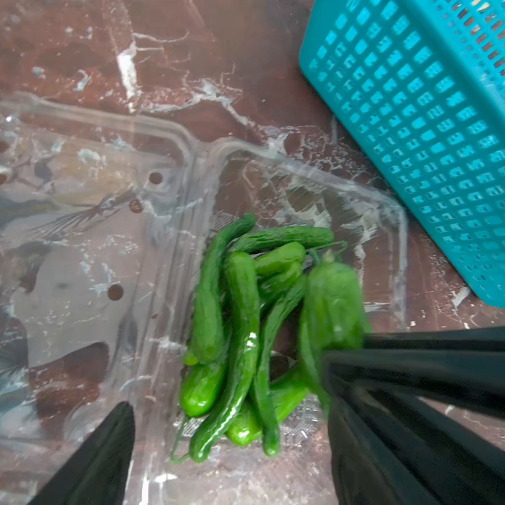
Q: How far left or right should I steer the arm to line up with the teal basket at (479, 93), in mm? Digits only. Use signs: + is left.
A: -139
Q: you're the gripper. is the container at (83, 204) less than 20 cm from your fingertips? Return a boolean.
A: true
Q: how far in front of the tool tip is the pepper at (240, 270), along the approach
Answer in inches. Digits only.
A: 2.8
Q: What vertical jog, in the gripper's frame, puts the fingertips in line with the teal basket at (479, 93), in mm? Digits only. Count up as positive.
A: 90
